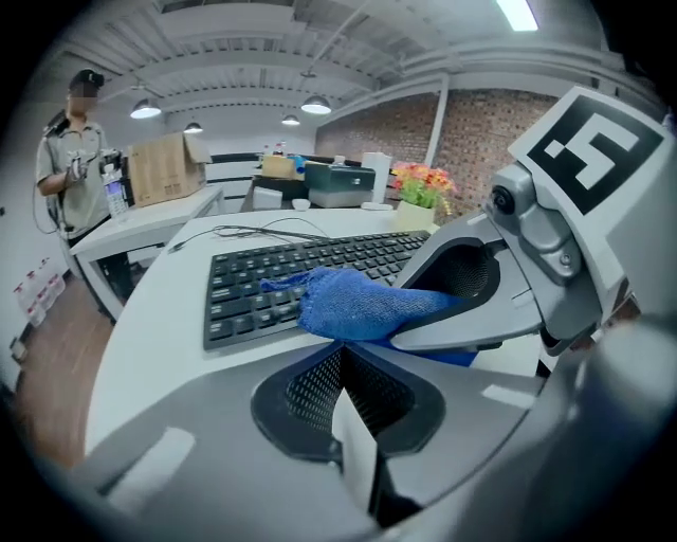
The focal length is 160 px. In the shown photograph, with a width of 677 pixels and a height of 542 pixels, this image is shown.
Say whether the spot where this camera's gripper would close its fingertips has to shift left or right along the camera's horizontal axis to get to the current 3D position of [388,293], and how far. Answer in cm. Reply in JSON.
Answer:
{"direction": "right", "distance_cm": 2.4}

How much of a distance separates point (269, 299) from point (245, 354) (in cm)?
5.5

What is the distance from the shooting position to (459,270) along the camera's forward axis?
0.11 m

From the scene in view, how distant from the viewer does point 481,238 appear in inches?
3.32

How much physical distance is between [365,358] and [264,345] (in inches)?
3.73

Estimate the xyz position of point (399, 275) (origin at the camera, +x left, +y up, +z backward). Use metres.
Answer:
(-0.051, -0.007, -0.135)

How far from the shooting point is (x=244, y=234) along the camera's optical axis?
11.28 inches

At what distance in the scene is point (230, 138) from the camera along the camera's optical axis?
316.5cm

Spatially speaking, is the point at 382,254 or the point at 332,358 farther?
the point at 382,254

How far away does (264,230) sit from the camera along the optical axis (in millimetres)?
293

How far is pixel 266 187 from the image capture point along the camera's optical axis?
50.2 cm

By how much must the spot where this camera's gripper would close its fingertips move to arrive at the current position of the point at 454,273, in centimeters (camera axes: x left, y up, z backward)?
(-8.4, 4.8, -0.4)

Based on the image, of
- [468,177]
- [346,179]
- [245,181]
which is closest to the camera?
[346,179]

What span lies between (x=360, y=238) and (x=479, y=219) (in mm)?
190

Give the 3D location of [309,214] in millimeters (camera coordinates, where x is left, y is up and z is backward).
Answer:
(88, 150, -431)

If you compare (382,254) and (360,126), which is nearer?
(382,254)

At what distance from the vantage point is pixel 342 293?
0.11 meters

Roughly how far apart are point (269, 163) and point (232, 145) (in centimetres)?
496.9

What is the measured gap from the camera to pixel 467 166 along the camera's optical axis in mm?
1448

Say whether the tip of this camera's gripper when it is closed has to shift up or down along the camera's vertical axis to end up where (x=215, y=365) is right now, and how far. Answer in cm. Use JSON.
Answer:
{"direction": "down", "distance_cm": 2.9}

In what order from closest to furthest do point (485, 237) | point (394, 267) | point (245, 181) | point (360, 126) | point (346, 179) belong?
1. point (485, 237)
2. point (394, 267)
3. point (346, 179)
4. point (245, 181)
5. point (360, 126)

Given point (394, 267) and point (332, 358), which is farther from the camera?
point (394, 267)

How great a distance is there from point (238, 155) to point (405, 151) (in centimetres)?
242.3

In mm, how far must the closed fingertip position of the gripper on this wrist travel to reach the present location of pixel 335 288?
40

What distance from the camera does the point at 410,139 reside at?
6.615 ft

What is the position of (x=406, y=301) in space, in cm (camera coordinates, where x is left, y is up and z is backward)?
(-4.4, -2.3, -10.2)

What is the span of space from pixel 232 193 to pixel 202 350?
164.9 cm
